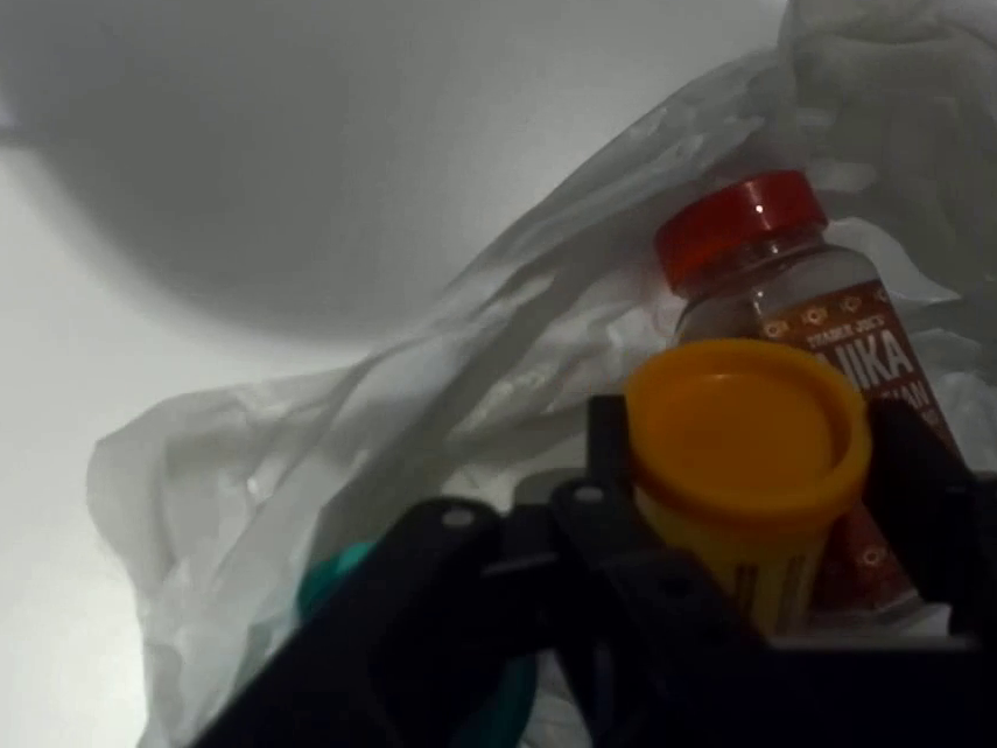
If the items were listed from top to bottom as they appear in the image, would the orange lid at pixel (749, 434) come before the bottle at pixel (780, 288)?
no

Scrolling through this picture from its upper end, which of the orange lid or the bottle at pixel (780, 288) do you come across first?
the bottle

